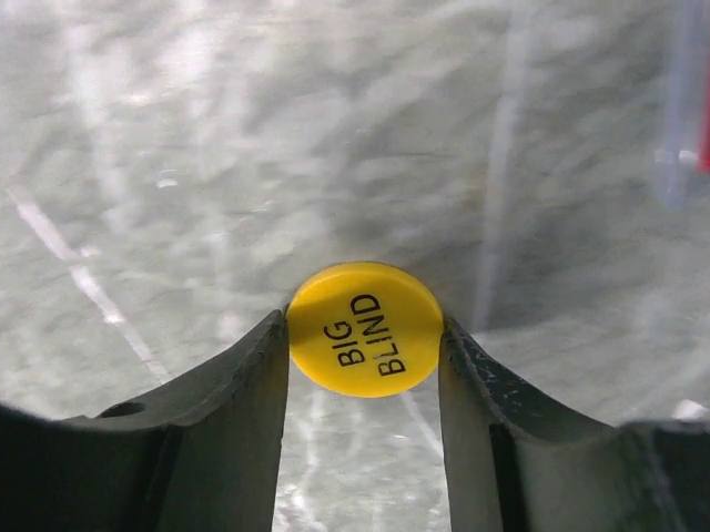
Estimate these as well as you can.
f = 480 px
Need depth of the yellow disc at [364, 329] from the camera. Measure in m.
0.144 m.
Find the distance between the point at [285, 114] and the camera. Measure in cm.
12.1 cm.
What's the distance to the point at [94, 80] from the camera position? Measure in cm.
12.2 cm.
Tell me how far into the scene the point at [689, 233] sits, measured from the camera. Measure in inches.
4.9 in.
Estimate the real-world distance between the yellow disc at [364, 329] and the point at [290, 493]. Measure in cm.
10.3 cm.
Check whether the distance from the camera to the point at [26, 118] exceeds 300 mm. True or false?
False.
